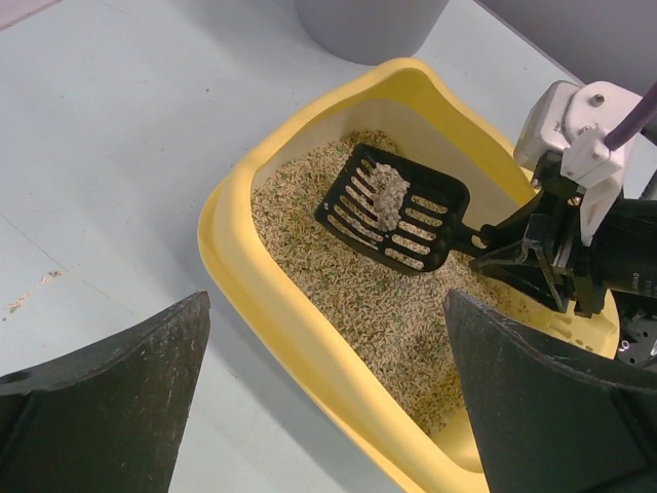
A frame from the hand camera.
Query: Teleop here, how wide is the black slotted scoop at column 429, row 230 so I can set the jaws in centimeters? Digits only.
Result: 9.7
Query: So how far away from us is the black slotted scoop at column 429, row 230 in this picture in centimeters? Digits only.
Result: 34.8
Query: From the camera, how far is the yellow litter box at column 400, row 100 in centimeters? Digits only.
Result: 38.9
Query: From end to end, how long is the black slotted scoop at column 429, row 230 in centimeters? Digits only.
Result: 13.8
